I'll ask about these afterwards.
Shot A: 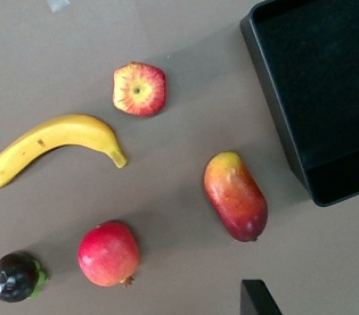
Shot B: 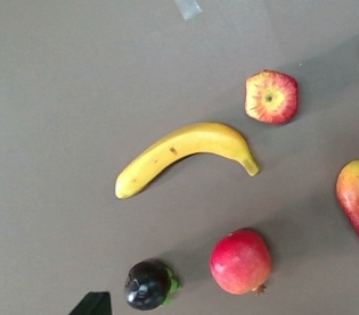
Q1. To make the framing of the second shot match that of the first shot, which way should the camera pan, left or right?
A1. right

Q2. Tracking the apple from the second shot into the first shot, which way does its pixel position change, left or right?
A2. left

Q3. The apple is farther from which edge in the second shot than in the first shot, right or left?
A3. left

